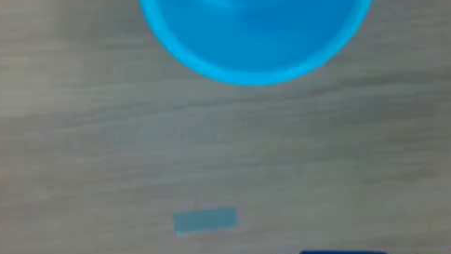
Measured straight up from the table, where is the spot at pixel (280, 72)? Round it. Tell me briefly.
Relative to the table, the height of the spot at pixel (280, 72) is 7 cm.
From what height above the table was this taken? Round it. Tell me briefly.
The lens's height over the table is 30 cm.
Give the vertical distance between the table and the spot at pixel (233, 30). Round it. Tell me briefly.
Relative to the table, the height of the spot at pixel (233, 30) is 3 cm.
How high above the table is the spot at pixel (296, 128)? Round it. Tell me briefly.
The spot at pixel (296, 128) is 0 cm above the table.
